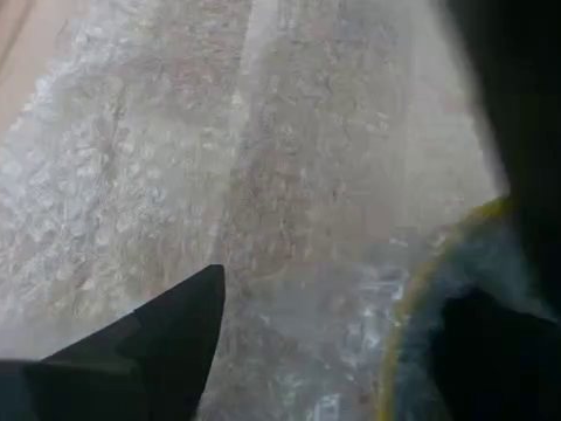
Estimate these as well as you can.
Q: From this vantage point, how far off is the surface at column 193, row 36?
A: 15.9 cm.
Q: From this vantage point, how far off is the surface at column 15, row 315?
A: 13.2 cm.
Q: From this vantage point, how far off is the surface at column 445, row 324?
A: 8.5 cm.
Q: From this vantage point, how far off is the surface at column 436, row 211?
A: 15.0 cm.
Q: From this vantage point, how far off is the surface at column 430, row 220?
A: 15.0 cm.
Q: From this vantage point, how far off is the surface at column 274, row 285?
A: 14.1 cm.
